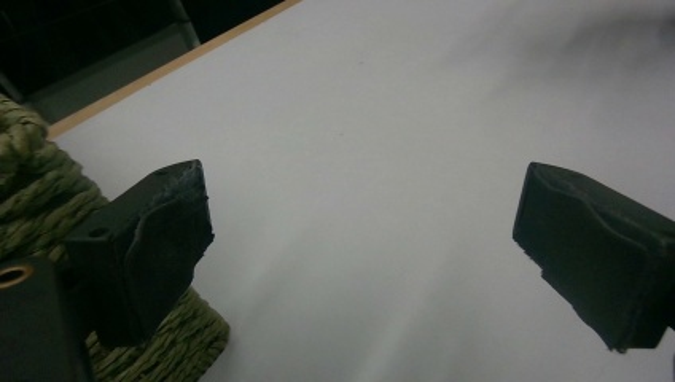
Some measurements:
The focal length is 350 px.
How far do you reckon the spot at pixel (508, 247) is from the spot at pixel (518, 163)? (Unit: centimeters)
approx 6.7 cm
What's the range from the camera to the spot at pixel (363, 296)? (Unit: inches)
Roughly 6.5 in.
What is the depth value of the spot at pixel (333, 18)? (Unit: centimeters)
Approximately 47.6 cm.
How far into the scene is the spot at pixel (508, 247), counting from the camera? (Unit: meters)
About 0.170 m from the camera.
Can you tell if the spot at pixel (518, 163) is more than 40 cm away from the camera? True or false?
false
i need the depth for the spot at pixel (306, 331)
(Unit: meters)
It's about 0.157 m away.
